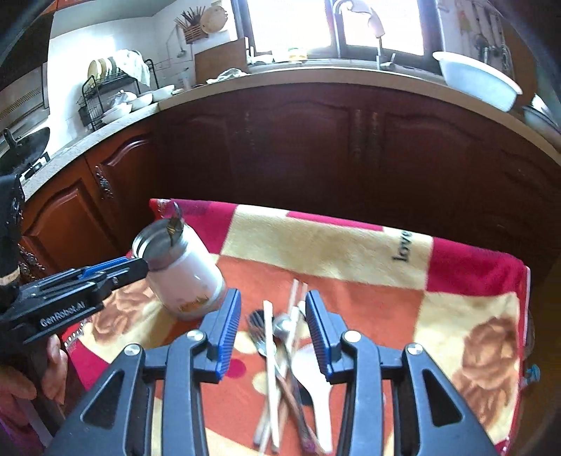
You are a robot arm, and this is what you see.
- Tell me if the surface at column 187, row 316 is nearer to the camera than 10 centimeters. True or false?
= false
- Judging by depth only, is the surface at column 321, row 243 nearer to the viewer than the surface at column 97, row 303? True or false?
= false
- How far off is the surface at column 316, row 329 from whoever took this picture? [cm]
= 9.2
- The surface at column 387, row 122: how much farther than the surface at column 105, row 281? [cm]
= 35.4
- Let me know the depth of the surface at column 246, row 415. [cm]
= 19.0
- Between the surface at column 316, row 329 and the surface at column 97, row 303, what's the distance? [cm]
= 12.4
